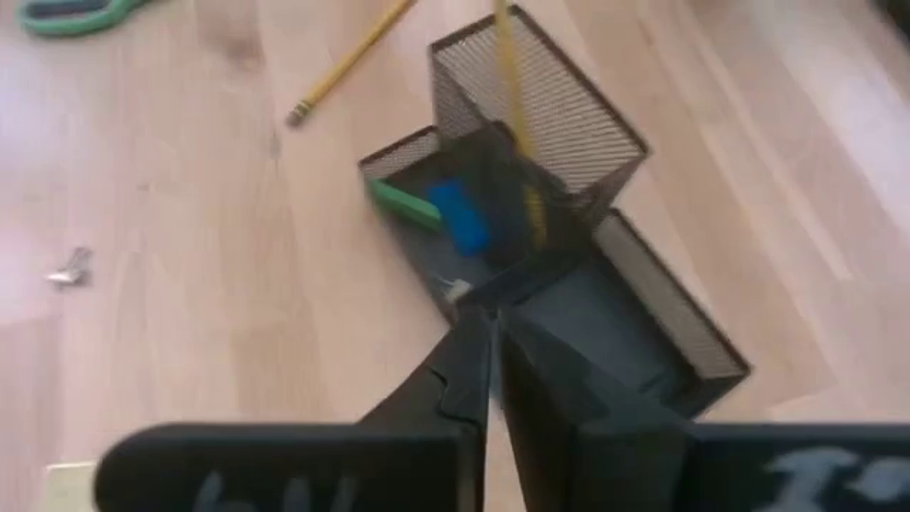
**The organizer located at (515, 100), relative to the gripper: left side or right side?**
Right.

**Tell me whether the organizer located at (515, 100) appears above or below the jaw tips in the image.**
Above.

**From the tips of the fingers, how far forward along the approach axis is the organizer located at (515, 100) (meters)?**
About 0.147 meters.

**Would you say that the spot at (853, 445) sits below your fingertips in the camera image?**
Yes.

